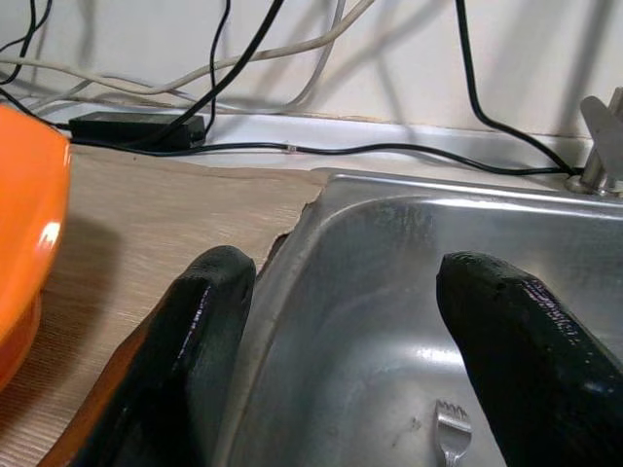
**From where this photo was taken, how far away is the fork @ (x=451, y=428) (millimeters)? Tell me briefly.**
The fork @ (x=451, y=428) has a depth from the camera of 315 mm.

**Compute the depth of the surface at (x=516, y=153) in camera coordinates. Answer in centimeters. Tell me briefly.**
The depth of the surface at (x=516, y=153) is 39.3 cm.

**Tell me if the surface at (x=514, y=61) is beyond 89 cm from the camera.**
Nope

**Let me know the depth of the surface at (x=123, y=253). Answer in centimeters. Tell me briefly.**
The depth of the surface at (x=123, y=253) is 21.8 cm.

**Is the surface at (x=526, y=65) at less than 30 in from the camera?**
Yep

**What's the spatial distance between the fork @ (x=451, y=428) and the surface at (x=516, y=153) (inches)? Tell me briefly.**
The distance of the fork @ (x=451, y=428) from the surface at (x=516, y=153) is about 10.6 in.

